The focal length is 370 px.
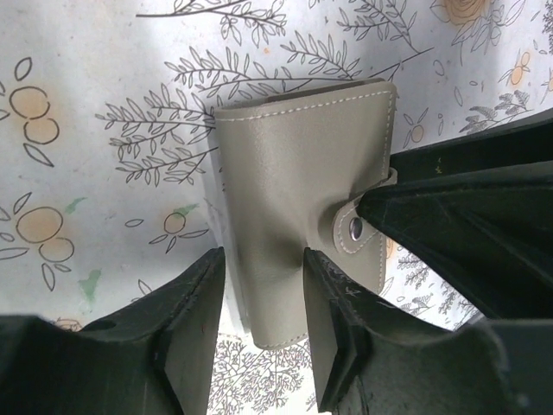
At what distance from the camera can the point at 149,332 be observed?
6.5cm

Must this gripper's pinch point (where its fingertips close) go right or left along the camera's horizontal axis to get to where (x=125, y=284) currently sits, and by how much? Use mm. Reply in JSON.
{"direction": "left", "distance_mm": 51}

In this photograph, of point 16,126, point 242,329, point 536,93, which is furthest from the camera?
point 536,93

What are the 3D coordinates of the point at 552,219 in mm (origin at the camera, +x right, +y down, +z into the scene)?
(86, 4, 116)

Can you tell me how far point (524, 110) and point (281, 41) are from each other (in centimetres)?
19.1

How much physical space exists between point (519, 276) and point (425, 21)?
121 mm

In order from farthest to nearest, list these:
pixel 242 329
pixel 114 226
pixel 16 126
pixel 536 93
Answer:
pixel 536 93
pixel 242 329
pixel 114 226
pixel 16 126

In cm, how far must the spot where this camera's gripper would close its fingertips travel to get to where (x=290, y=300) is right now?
2.3

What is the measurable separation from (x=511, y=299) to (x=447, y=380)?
0.117 m

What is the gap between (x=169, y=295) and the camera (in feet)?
0.302

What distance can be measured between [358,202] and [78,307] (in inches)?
4.46

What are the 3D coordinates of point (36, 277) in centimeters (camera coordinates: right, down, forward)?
(-7.8, 2.3, 11.8)

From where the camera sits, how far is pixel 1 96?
100 mm

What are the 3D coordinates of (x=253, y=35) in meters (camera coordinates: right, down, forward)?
(-0.008, -0.062, 0.133)

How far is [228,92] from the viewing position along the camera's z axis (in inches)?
5.29

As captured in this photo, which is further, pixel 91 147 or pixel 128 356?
pixel 91 147

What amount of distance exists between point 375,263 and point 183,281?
0.105m

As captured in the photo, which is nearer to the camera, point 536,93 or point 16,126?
point 16,126

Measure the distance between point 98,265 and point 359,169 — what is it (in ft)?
0.343

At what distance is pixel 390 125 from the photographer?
0.153 m

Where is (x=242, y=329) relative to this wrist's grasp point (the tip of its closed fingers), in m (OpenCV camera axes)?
(-0.012, 0.036, 0.022)

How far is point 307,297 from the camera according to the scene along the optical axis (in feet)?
0.445

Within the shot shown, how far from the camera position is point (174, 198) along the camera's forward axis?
135 millimetres

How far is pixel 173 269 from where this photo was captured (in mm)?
143

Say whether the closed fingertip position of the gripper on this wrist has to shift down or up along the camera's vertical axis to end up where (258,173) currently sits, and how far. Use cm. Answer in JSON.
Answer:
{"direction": "up", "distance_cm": 3.2}

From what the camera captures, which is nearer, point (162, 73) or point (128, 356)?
point (128, 356)

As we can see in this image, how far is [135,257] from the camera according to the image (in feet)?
0.439
